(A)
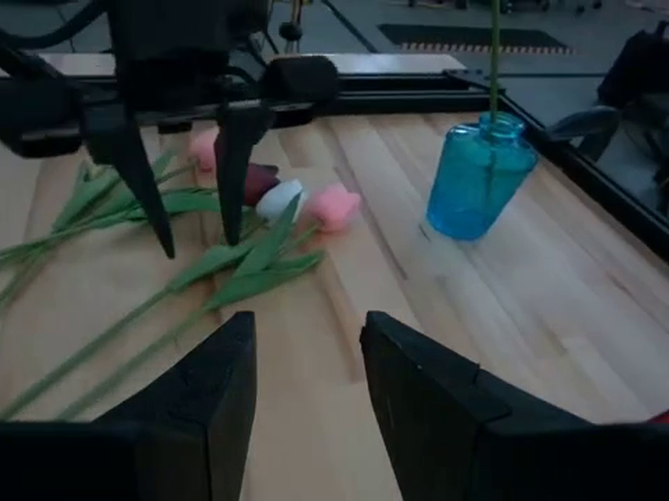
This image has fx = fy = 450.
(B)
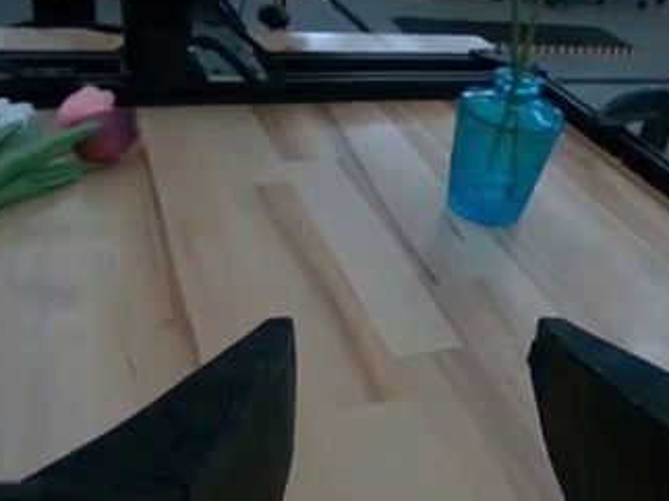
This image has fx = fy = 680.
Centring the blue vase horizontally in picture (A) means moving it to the left.
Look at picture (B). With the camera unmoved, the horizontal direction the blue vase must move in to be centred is left.
